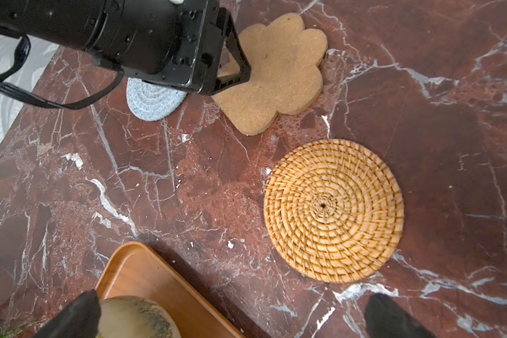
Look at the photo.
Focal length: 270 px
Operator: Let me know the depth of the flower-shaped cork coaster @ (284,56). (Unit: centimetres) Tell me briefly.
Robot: Maybe 27.5 centimeters.
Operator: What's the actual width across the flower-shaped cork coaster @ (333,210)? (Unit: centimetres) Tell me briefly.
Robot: It's about 10.6 centimeters across.
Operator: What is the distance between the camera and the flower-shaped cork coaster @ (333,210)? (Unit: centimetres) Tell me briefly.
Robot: Looks like 21.7 centimeters.
